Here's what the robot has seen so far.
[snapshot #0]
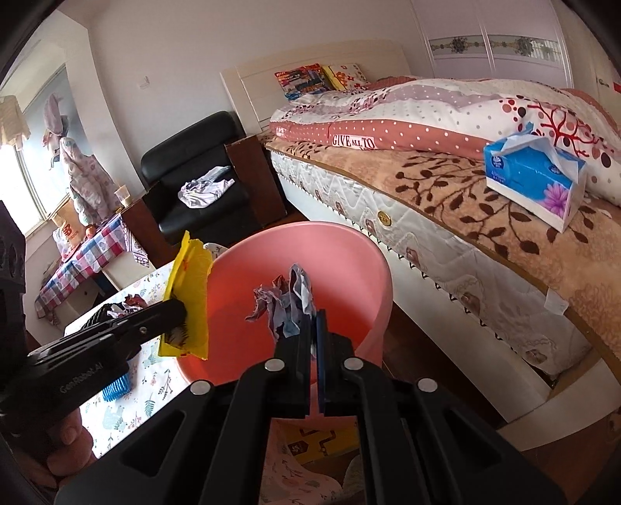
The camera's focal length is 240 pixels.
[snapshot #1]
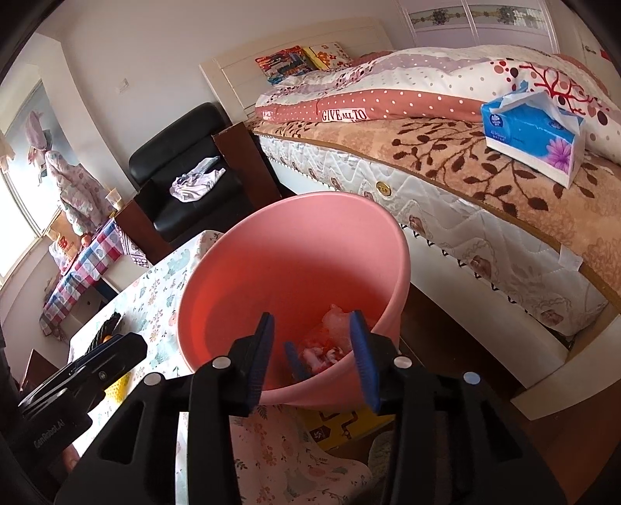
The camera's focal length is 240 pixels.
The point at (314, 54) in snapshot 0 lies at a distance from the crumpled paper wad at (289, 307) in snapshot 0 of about 212 cm.
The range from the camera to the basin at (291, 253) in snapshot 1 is 31 cm.
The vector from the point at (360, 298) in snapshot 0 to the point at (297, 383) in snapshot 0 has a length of 23 cm.
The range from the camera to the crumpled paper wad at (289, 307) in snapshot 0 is 14 cm.
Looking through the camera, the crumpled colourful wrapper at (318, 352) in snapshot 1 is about 32 cm away.
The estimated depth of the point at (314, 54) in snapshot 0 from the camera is 144 cm.
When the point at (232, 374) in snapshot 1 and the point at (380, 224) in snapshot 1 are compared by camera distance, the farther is the point at (380, 224) in snapshot 1.
